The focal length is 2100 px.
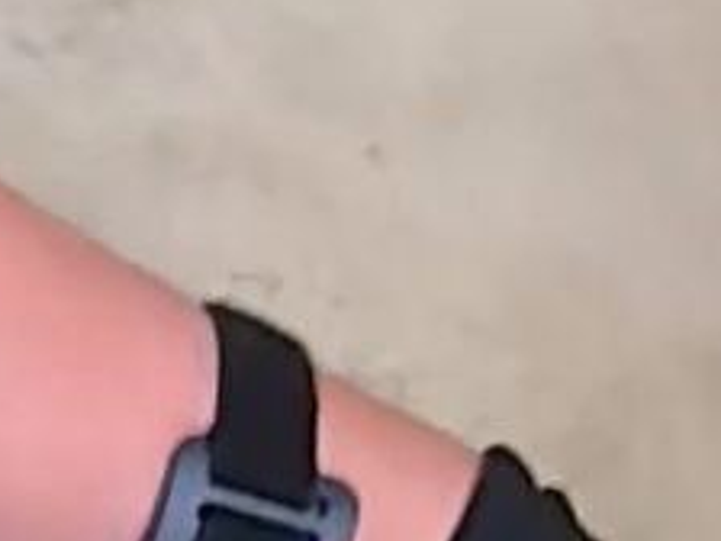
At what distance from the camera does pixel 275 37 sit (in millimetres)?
1424

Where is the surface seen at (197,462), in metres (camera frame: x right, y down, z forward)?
(-0.028, 0.034, 0.380)

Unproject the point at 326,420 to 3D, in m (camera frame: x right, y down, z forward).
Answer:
(-0.006, 0.028, 0.399)

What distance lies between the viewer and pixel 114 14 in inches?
56.42

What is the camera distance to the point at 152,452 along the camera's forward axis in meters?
0.377

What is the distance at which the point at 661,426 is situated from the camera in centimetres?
129.2

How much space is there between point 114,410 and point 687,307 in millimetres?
965

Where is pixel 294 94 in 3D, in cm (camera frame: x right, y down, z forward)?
(-4.4, -11.7, 140.2)

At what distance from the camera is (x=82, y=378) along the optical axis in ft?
1.224

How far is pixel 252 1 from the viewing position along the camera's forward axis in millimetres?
1433

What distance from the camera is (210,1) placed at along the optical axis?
4.702 ft

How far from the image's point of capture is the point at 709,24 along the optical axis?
1406 millimetres

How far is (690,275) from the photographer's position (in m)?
1.315

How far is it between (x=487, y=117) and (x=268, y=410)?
1003mm
